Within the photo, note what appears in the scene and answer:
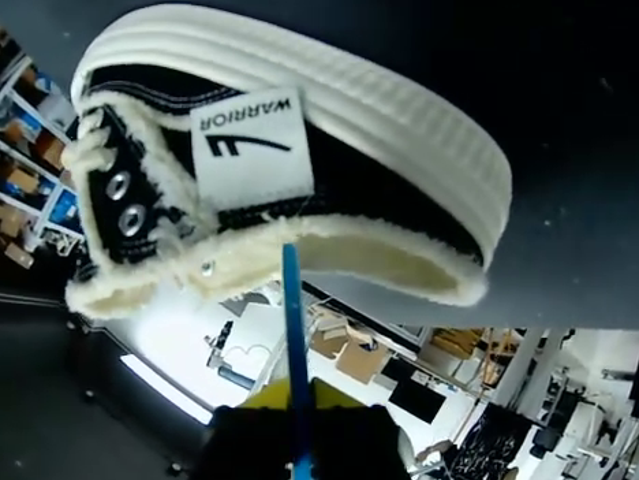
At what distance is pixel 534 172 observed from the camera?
0.082m

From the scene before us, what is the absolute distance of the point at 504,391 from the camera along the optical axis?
4.287 feet

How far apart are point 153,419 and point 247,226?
411.3 centimetres

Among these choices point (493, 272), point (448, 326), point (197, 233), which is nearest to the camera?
point (197, 233)

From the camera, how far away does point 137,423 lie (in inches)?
102.08

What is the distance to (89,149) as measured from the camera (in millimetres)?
92

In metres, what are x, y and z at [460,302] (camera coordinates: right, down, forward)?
(0.058, 0.024, 0.105)

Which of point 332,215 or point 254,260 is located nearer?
point 332,215

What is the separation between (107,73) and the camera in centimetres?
9.1

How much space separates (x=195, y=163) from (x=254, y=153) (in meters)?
0.019

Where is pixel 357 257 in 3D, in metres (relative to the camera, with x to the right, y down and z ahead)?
(0.017, 0.008, 0.128)

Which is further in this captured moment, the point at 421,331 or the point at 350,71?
the point at 421,331

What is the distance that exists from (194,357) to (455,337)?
3.074 m

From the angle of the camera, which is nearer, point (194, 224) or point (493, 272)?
point (194, 224)

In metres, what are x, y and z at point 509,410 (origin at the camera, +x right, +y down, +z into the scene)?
(1.173, 0.965, 1.200)

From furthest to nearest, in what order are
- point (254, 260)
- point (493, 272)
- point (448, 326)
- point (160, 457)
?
point (160, 457) → point (448, 326) → point (493, 272) → point (254, 260)

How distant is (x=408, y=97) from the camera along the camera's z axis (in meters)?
0.081

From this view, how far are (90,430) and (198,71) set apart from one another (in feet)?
13.841

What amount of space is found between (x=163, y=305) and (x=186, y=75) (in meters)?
3.984

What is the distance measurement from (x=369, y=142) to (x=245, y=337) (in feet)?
10.795

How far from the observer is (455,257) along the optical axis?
0.080 meters

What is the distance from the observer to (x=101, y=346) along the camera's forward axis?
318.0 cm

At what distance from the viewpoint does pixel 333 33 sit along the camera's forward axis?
0.079 meters
